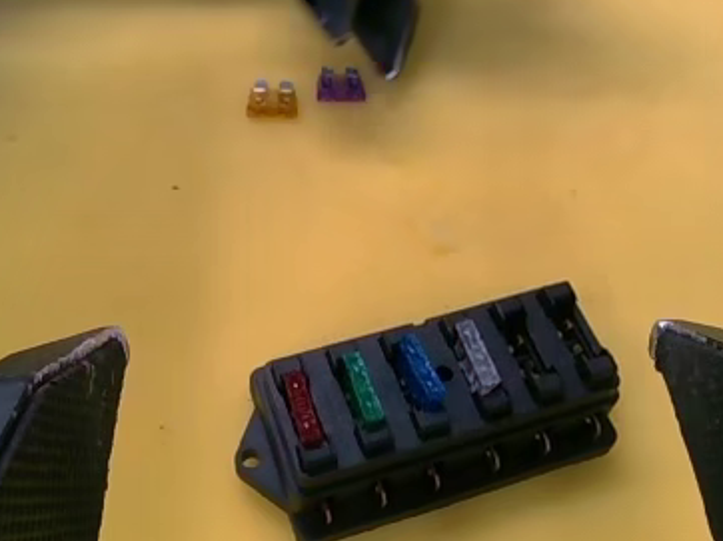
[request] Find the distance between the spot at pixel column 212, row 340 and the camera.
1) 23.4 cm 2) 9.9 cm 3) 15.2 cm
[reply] 1
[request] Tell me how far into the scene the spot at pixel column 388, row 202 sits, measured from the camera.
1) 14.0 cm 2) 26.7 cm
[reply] 2
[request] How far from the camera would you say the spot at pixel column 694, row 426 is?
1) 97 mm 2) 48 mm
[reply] 1
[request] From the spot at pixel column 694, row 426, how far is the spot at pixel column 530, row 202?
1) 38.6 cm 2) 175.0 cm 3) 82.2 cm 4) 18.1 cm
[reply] 4
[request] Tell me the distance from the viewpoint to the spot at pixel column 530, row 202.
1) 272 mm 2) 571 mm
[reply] 1
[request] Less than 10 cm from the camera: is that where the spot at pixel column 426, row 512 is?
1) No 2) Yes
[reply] 1
